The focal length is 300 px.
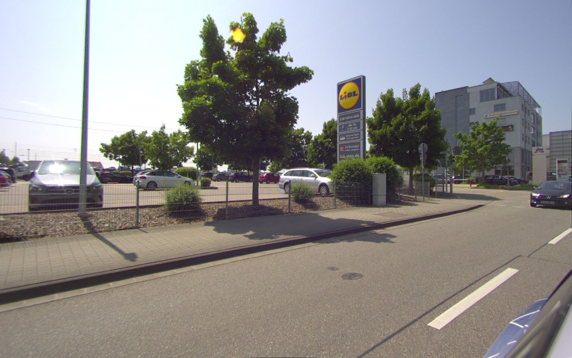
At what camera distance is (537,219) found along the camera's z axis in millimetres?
10672

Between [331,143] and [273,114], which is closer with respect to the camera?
[273,114]

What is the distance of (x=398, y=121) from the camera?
22.6 metres

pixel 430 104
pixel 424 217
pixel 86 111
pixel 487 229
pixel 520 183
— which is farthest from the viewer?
pixel 520 183

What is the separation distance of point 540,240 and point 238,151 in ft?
27.4

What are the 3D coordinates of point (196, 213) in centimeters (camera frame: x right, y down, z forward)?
(-260, 110, 892)

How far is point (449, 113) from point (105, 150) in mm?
67335

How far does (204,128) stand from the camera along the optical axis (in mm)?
8662

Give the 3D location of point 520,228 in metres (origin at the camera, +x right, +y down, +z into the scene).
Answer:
(6.90, 1.49, 8.55)

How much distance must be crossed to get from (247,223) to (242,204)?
2271 millimetres

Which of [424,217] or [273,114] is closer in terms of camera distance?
[273,114]

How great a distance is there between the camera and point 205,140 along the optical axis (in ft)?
28.7

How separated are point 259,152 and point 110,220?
15.1 ft

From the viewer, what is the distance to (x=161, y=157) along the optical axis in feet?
102

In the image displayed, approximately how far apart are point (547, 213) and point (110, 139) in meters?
46.2

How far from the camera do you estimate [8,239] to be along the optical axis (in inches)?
227

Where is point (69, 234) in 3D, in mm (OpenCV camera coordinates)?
(-4653, 1227, 6464)

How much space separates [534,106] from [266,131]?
8016cm

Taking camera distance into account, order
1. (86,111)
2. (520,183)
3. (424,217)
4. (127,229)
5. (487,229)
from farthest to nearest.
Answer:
1. (520,183)
2. (424,217)
3. (487,229)
4. (86,111)
5. (127,229)

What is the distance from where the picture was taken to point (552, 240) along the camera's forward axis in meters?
7.02

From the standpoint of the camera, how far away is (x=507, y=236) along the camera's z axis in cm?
752

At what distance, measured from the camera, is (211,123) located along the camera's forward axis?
9503mm

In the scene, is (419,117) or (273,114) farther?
(419,117)
